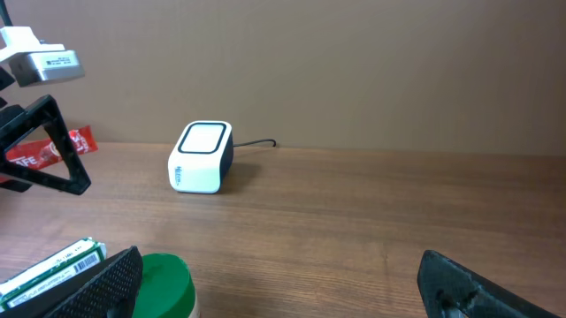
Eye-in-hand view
Which way does the printed label at (81,246) travel if it's shoved outward, away from the photo's middle, left or right? Left
Is the pixel column number of the green-lidded jar at (165,300) lower than that of the image's centre column? Yes
With fake shallow focus locked on the nearest part of the scene, which of the printed label at (81,246) or the green-lidded jar at (165,300) would look crisper? The green-lidded jar
Measured horizontally, which side edge of the photo is a longer distance from the green-lidded jar at (165,300): right or left? Right
